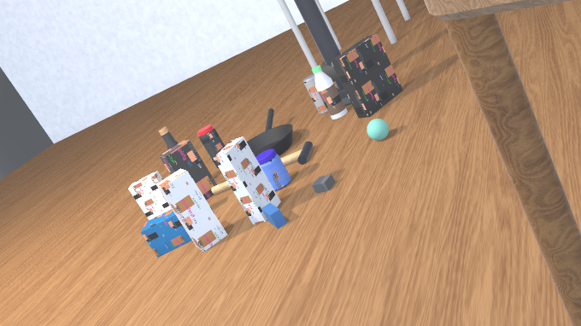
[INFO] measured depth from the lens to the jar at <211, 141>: 7 ft
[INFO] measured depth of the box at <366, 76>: 6 ft
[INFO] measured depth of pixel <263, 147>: 7 ft
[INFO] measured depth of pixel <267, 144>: 7 ft
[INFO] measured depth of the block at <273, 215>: 4 ft
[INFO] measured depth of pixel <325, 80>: 6 ft
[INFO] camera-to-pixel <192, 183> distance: 5 ft
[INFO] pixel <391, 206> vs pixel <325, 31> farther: Pixel <325, 31>
